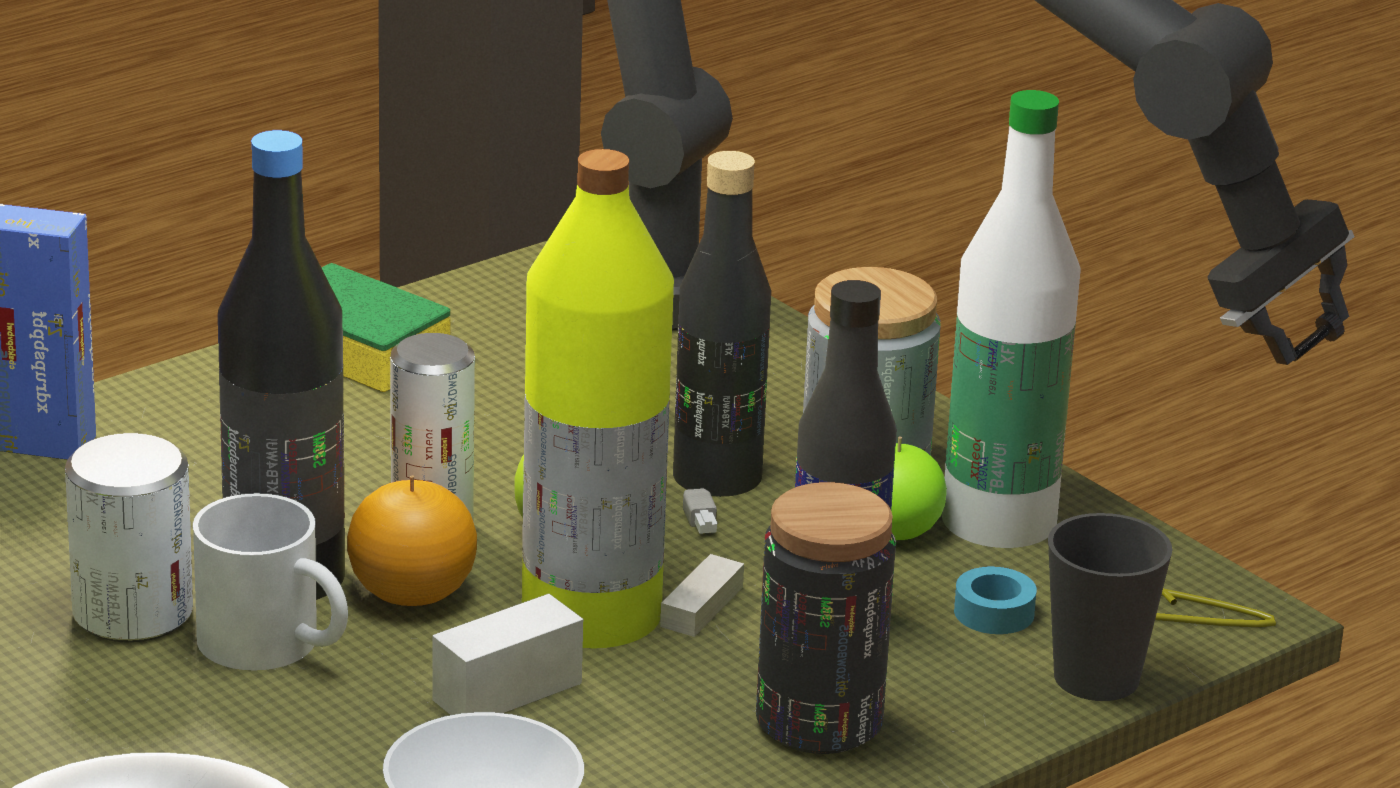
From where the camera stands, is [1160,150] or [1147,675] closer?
[1147,675]

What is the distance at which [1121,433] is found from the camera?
4.33 m

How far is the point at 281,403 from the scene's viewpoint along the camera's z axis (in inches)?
90.05

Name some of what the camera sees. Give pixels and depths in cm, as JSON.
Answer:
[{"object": "jar", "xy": [825, 618], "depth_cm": 217.8}, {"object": "bottle", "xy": [1013, 348], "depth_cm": 238.0}]

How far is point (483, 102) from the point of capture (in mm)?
3944

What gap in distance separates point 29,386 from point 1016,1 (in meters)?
3.17

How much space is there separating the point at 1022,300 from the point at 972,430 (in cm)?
10.2

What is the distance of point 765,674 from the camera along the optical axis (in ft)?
7.29

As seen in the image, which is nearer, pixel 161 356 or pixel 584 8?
pixel 161 356

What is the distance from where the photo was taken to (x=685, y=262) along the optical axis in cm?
269.9

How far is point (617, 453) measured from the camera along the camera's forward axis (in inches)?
89.01

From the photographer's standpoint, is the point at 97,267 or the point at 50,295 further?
the point at 97,267

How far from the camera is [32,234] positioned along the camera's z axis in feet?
7.97

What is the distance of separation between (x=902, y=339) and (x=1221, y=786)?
1.37 m

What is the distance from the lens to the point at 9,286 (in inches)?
96.54

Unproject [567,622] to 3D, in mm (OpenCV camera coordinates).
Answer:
(-80, 137, 2261)

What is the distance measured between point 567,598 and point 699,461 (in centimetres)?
21.0

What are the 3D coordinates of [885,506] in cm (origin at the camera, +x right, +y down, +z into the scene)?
(10.8, 6.6, 219.5)
